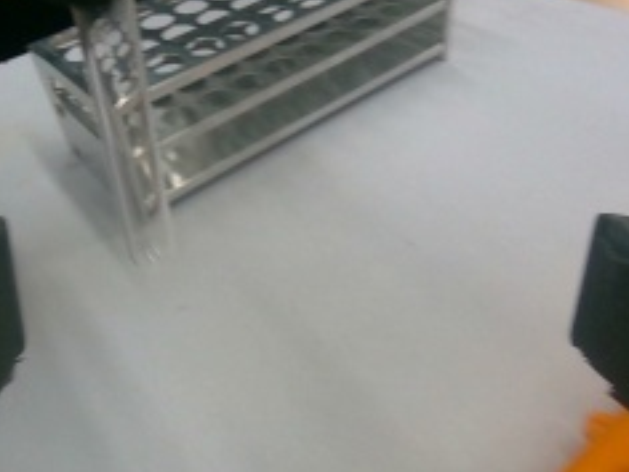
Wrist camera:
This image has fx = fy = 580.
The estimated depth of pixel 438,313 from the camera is 254 mm.
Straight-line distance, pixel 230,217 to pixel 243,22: 105 mm.
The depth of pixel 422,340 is 244 mm.
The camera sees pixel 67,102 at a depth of 305 mm.
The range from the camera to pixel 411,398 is 225 mm.
